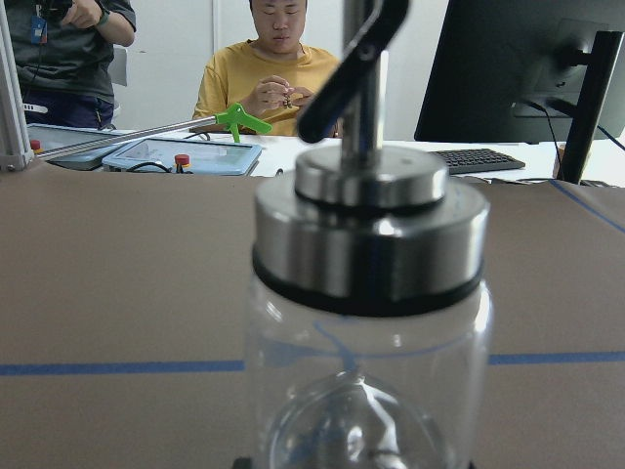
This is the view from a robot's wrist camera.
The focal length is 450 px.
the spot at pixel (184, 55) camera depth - 90.8 inches.
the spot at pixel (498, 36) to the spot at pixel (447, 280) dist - 24.9 inches.
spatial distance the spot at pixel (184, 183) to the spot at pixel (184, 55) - 76.8 inches.
